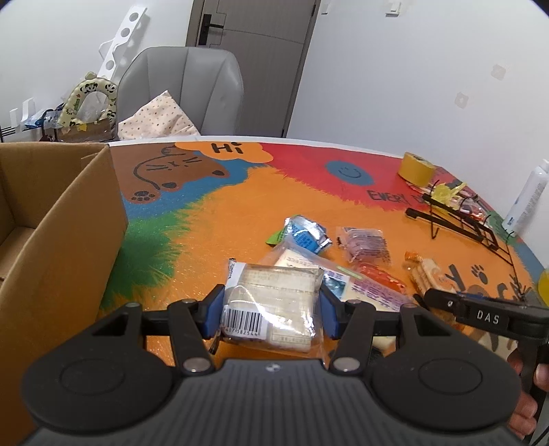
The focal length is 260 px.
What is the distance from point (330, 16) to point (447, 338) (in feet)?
6.340

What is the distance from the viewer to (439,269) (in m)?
0.246

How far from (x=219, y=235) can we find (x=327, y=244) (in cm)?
10.8

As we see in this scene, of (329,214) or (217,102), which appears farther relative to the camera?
(217,102)

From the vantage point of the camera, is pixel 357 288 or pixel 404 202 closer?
pixel 357 288

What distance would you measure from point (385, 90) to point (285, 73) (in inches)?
38.33

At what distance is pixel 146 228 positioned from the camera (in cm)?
24.0

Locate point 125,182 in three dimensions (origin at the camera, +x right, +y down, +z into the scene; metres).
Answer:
(-0.192, -0.061, 0.293)

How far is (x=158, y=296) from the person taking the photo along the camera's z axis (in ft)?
0.611

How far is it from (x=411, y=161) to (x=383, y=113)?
2.409ft

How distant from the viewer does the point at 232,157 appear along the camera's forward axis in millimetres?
397

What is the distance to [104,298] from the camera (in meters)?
0.169

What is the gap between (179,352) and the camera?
0.213 feet

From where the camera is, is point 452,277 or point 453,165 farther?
point 453,165

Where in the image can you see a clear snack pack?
(275, 302)

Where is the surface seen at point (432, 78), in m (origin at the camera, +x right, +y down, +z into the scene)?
(0.644, -0.605, 0.740)

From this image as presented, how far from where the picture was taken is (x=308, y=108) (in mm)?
1681

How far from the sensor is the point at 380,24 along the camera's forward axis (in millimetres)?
910
